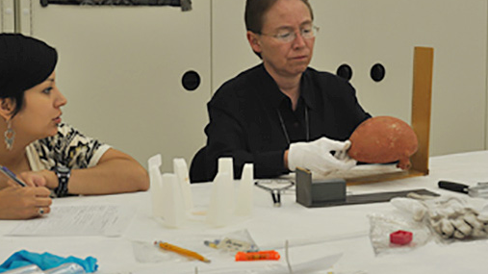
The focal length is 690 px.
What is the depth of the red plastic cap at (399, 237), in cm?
129.3
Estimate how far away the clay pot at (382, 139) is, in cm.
183.9
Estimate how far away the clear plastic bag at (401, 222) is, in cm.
140.0
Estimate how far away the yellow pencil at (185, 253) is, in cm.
124.4
